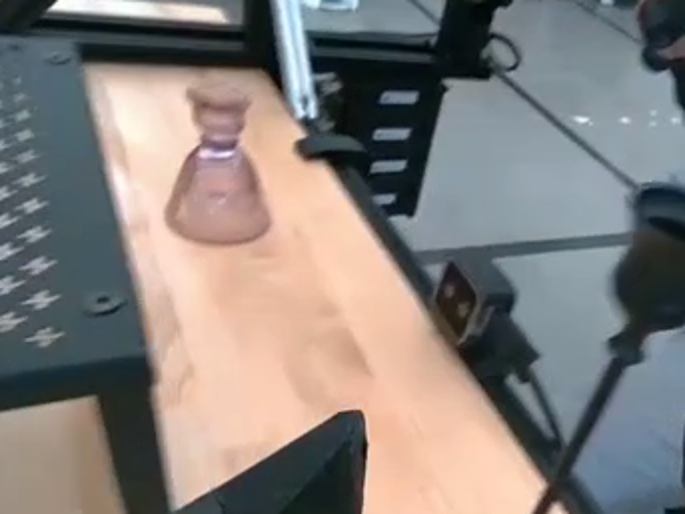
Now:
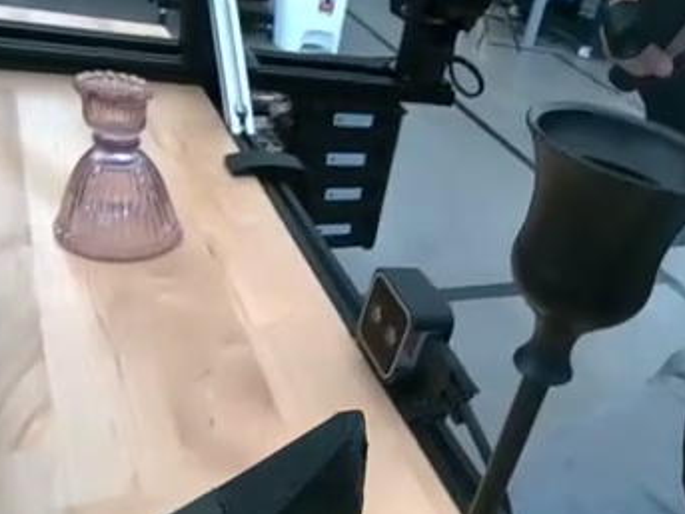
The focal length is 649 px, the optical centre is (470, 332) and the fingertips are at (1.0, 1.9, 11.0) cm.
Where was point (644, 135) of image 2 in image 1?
out of view
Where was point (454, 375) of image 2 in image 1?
[517, 342]
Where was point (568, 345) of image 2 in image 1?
[641, 337]
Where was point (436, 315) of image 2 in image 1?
[500, 292]
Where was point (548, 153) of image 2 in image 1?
[636, 218]
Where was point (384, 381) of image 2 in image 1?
[457, 346]
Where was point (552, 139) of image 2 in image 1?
[643, 209]
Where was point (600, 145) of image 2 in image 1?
[673, 211]
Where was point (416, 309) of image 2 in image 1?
[484, 287]
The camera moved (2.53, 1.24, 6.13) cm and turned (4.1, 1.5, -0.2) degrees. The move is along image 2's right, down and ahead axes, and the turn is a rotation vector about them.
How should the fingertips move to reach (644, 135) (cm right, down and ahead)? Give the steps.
In image 1: out of view, so can't triangulate
Estimated depth ≈ 10.3 cm
Right of the camera = (x − centre x) × depth / focal length = (644 − 470) × 10.3 / 649 = 2.8 cm
Down from the camera = (y − centre y) × depth / focal length = (135 − 332) × 10.3 / 649 = -3.1 cm
From the fingertips = (right, down, depth) − fingertips = (2.8, -3.1, 10.3) − (1.0, 1.9, 11.0) = (1.8, -5.0, -0.7) cm
Would the fingertips close on that exact spot? no
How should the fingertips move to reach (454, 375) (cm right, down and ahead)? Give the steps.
In image 1: (517, 342)
Lens distortion: small
Corrected for the turn = (517, 342) rotated by (-4.1, -1.5, 0.2) degrees = (500, 389)
Shift in x = 500 − 454 = 46 px
Pixels from centre = 500 − 470 = 30 px
Depth = (focal length × move right − pixels from centre × move ahead) / shift = (649 × 2.53 − 30 × 6.13) / 46 = (1641.97 − 183.9) / 46 = 1458.07 / 46 = 31.7 cm
Right of the camera = (x − centre x) × depth / focal length = (454 − 470) × 31.7 / 649 = -0.8 cm
Down from the camera = (y − centre y) × depth / focal length = (375 − 332) × 31.7 / 649 = 2.1 cm
From the fingertips = (right, down, depth) − fingertips = (-0.8, 2.1, 31.7) − (1.0, 1.9, 11.0) = (-1.8, 0.2, 20.7) cm
Would the fingertips close on that exact spot? no
